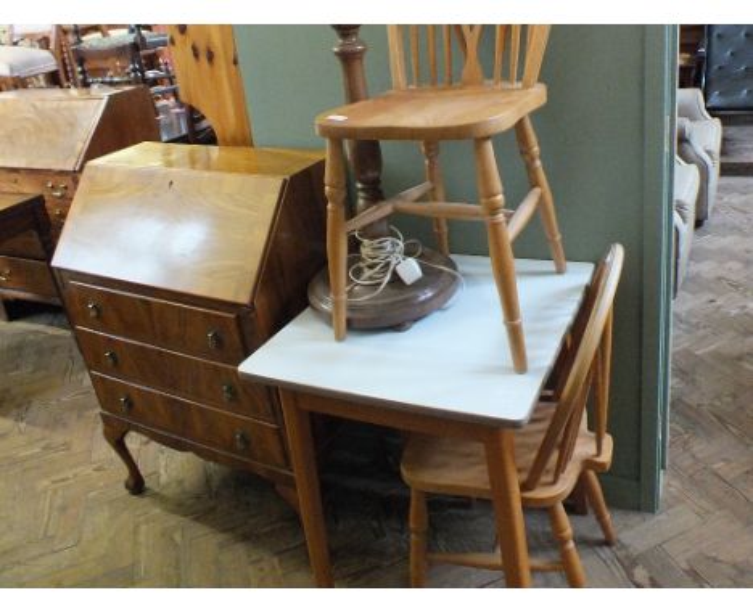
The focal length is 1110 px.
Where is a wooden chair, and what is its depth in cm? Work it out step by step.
Position in the image: (438, 122)
Edge pixels: (341, 338), (467, 26)
Span in pixels = √((467 - 341)² + (338 - 26)²) = 336 px
True span ≈ 67.4 cm
Depth = focal length × true span / span in pixels = 1110 × 67.4 / 336 = 222.7 cm
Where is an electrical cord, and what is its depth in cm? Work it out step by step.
Position in the image: (385, 262)
Edge pixels: (348, 272), (456, 270)
Span in pixels = √((456 - 348)² + (272 - 270)²) = 108 px
True span ≈ 23.6 cm
Depth = focal length × true span / span in pixels = 1110 × 23.6 / 108 = 242.6 cm
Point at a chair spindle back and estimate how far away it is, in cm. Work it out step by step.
Position in the image: (581, 373)
Edge pixels: (530, 489), (620, 245)
Span in pixels = √((620 - 530)² + (489 - 245)²) = 260 px
True span ≈ 50.1 cm
Depth = focal length × true span / span in pixels = 1110 × 50.1 / 260 = 213.9 cm
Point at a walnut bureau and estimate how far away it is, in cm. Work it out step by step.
Position in the image: (192, 291)
Edge pixels: (137, 491), (198, 147)
Span in pixels = √((198 - 137)² + (491 - 147)²) = 349 px
True span ≈ 81.7 cm
Depth = focal length × true span / span in pixels = 1110 × 81.7 / 349 = 259.8 cm
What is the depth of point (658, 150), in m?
2.366
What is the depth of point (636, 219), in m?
2.451
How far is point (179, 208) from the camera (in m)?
2.586
